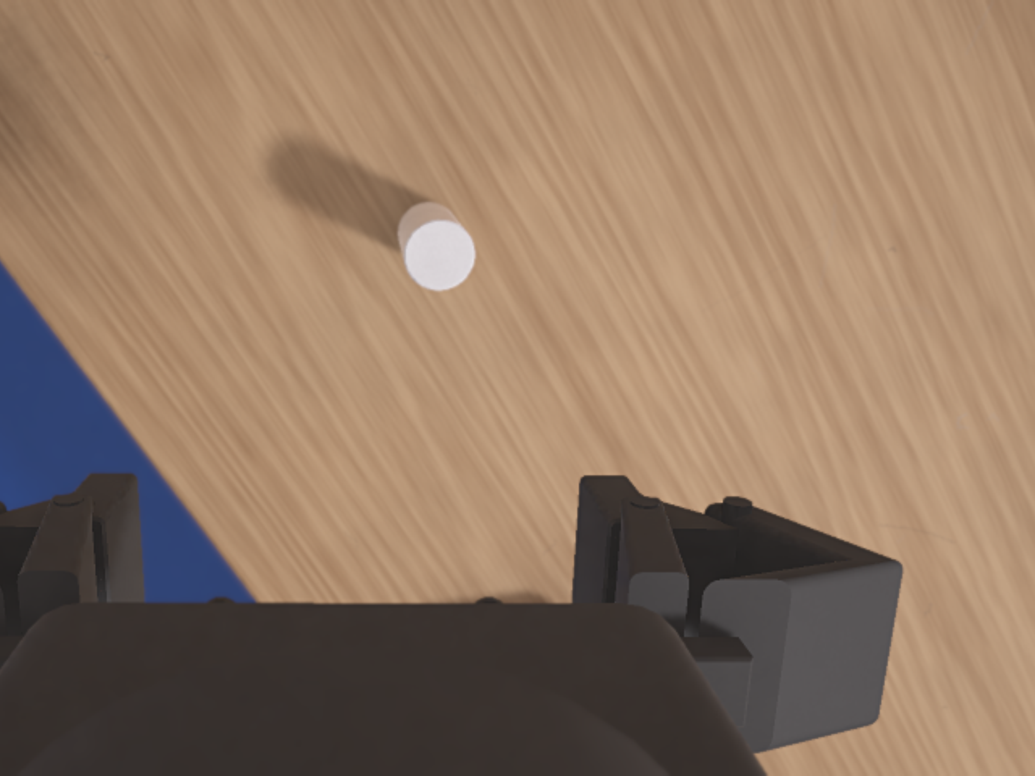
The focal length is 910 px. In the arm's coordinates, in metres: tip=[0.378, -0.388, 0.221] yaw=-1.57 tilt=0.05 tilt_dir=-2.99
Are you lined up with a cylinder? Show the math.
Cylinder: at (435, 246)
Where the gripper would land: (361, 343)
Error right in the image ≈ 0.020 m
Error up in the image ≈ 0.039 m
Image right, in the arm's axes = (cos(yaw), sin(yaw)) = (cos(-1.57), sin(-1.57)) = (0.001, -1.000)
Image up, in the arm's axes = (-sin(yaw), cos(yaw)) = (1.000, 0.001)
Move = error right × image right + error up × image up = 0.020 × (0.001, -1.000) + 0.039 × (1.000, 0.001) = (0.039, -0.020) m
New position = tip + move = (0.378, -0.388) + (0.039, -0.020) = (0.417, -0.408) m
Distance to move = √(0.039² + (-0.020)²) = 0.044 m
Lined up (within 0.02 m)? 0.044 ≥ 0.02, so no
